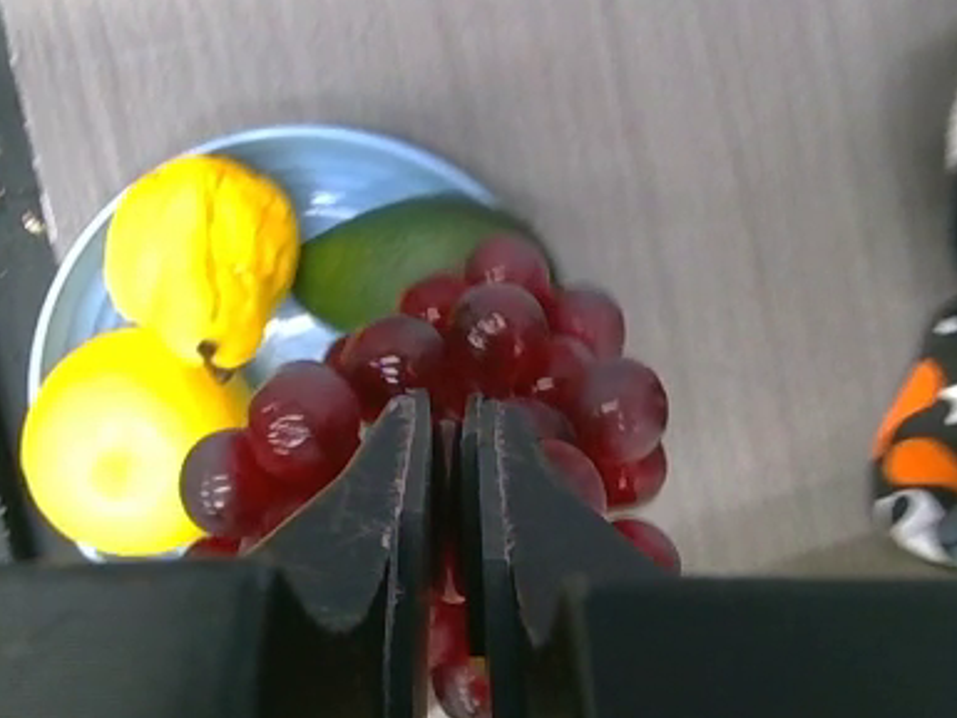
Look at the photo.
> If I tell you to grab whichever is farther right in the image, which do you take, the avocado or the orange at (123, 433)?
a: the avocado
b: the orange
a
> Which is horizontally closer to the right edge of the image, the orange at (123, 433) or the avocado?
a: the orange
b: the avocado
b
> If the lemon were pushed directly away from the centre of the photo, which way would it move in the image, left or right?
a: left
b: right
a
